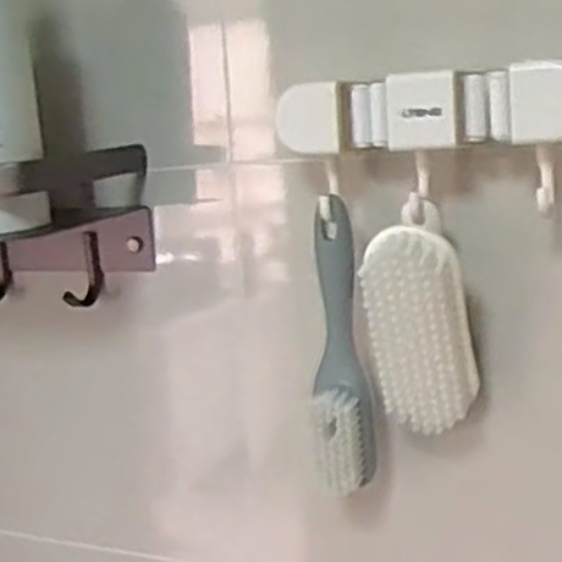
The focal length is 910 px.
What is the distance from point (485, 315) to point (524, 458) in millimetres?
100

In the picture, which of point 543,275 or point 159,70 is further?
point 159,70

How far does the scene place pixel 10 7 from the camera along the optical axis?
0.58 meters

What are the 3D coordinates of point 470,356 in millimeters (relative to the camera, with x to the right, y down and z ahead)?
(113, 45, 553)

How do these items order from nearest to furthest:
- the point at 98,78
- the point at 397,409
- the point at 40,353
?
1. the point at 397,409
2. the point at 98,78
3. the point at 40,353

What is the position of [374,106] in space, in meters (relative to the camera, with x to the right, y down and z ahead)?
(0.056, -0.104, 0.539)

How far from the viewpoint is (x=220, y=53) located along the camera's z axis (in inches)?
26.04

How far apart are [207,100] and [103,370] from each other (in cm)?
25.6

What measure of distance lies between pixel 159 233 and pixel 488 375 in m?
0.26

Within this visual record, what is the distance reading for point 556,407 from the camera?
59.0 cm

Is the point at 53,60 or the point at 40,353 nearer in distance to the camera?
the point at 53,60

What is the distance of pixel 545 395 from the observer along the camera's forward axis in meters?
0.59

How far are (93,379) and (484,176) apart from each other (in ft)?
1.28

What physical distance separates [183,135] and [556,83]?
28.7 cm

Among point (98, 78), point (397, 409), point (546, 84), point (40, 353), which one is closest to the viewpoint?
point (546, 84)

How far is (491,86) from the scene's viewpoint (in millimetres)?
512

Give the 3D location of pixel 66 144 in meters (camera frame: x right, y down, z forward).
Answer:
(-0.147, -0.093, 0.610)

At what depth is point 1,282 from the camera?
0.71m

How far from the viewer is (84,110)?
0.63 meters

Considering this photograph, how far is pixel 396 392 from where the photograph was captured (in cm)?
55.6

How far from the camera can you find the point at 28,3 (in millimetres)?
603

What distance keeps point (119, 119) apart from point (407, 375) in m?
0.28

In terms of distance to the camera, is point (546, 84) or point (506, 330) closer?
point (546, 84)
